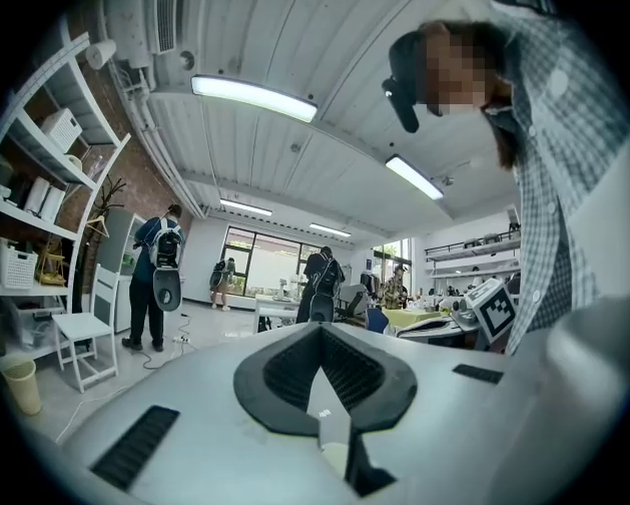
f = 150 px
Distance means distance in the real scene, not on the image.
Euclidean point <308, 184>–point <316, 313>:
2.22 metres
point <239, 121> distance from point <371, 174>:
2.05 metres
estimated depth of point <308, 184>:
2.69 metres
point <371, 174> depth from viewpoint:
2.21 metres
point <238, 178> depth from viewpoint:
2.66 metres
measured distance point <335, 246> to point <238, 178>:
3.77 metres
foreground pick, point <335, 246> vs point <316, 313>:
point <316, 313>
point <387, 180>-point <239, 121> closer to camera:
point <239, 121>
